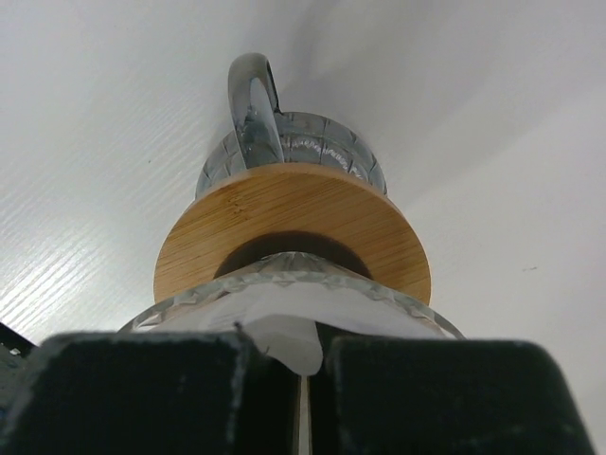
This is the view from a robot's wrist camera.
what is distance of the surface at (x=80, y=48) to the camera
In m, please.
About 0.193 m from the camera.
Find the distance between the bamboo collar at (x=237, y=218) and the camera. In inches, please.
Its depth is about 4.9 in.
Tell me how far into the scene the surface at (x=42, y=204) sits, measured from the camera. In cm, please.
It's about 22.7 cm away.
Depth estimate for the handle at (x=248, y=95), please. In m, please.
Estimated at 0.146 m.
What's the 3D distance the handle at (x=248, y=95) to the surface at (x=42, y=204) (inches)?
Approximately 6.5 in.
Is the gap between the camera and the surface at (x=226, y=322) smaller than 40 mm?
no
